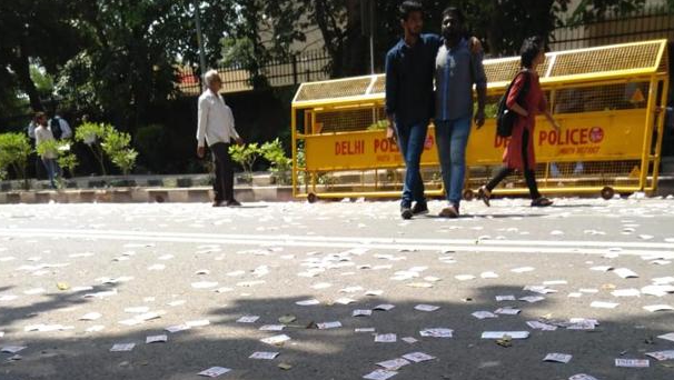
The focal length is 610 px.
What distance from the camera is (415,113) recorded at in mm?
6119

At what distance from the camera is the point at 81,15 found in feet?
63.2

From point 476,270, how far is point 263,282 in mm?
1360

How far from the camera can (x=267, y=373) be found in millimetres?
2387

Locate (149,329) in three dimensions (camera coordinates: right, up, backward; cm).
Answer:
(-94, -70, -304)

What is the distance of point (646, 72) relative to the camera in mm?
6963

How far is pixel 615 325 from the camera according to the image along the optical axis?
2.70 metres

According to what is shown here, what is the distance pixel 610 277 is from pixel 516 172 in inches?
188

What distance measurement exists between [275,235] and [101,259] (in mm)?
1553

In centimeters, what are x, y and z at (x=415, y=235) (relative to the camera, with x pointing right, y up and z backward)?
(67, -39, -521)

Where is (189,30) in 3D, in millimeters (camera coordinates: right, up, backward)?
(-3972, 4302, -16352)

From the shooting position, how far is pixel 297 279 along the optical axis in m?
3.91

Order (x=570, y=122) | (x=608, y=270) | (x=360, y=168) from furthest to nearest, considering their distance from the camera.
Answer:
(x=360, y=168) → (x=570, y=122) → (x=608, y=270)

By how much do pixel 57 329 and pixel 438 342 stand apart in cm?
195

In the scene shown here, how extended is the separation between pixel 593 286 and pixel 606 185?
475cm

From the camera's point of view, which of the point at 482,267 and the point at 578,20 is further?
the point at 578,20

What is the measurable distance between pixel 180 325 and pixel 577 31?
14.4 meters

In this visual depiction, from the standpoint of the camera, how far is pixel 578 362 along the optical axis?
7.60 feet

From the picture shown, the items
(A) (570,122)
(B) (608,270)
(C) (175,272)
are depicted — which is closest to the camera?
(B) (608,270)

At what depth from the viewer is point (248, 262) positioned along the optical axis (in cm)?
453

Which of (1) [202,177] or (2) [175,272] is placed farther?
(1) [202,177]

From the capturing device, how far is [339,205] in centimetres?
862

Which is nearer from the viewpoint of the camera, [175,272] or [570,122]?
[175,272]
